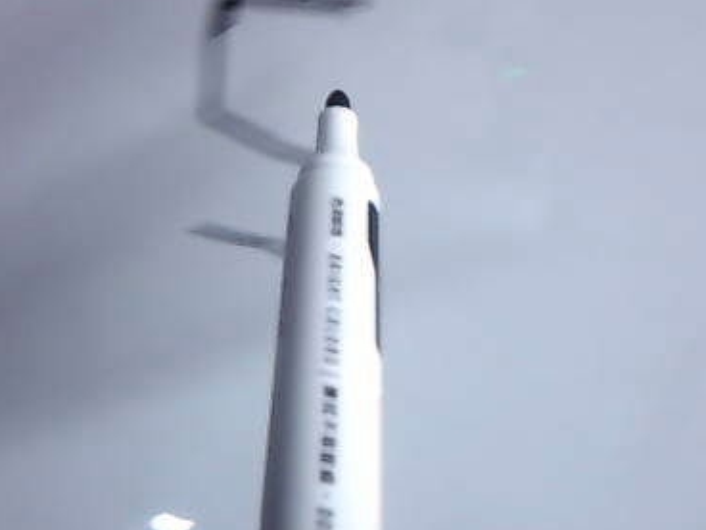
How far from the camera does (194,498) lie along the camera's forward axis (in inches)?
13.87

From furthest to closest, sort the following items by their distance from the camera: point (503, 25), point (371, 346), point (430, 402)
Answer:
point (430, 402), point (503, 25), point (371, 346)

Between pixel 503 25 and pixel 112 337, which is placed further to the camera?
pixel 112 337

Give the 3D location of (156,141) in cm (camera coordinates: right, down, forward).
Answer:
(-5.7, -3.5, 26.0)

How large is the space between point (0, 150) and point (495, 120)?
0.494 feet

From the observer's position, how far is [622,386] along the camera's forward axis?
10.83 inches

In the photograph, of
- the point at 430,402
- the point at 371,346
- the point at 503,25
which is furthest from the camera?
the point at 430,402

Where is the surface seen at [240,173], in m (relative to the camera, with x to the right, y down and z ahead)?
(-0.033, -0.026, 0.260)

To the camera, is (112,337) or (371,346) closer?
(371,346)

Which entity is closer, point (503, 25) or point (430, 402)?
point (503, 25)

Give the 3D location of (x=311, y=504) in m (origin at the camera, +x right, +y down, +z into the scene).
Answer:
(-0.005, 0.028, 0.101)

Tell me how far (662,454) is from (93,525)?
23.9 cm

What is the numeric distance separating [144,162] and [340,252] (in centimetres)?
15.3

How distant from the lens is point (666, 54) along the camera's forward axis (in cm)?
21.3

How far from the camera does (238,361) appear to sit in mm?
305

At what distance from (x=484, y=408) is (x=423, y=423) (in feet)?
0.077

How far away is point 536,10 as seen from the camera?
214 mm

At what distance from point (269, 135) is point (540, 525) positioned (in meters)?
0.179

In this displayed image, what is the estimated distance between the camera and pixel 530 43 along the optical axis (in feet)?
0.718

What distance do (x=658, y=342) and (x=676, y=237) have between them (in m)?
0.038

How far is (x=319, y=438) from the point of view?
4.20 inches

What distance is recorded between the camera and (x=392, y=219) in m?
0.257

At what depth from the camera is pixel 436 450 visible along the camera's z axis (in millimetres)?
309
